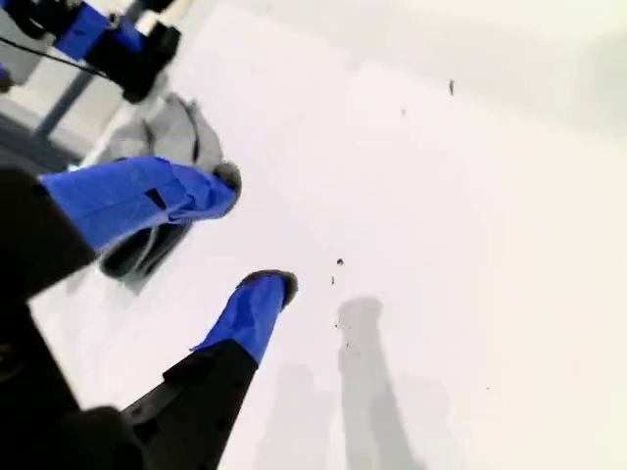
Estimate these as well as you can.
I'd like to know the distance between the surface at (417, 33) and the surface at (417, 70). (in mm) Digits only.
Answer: 22
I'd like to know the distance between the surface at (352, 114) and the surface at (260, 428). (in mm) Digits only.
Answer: 151
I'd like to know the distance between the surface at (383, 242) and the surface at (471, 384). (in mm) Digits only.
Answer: 64
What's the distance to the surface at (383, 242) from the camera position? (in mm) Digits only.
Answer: 177
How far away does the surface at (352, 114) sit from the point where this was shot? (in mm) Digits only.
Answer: 221
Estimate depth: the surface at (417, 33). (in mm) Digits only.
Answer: 207
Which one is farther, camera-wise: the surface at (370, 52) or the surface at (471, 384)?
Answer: surface at (370, 52)
